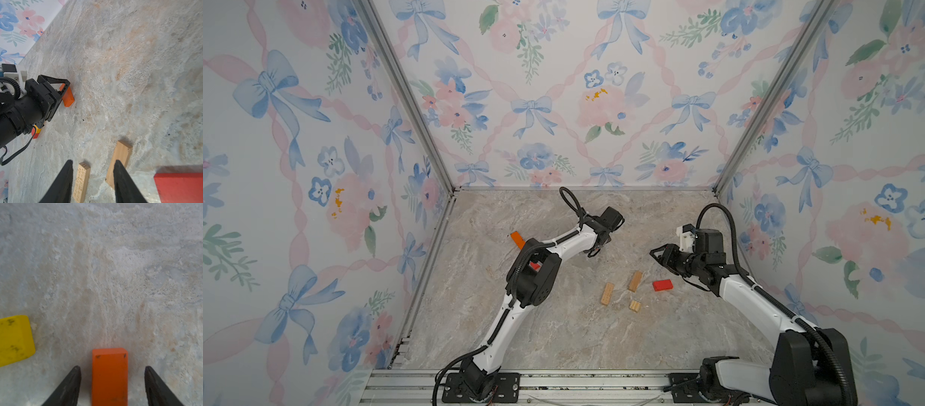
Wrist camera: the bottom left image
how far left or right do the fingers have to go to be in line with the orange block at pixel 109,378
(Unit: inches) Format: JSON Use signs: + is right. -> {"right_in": -0.1}
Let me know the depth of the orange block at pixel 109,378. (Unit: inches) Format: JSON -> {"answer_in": 3.5}
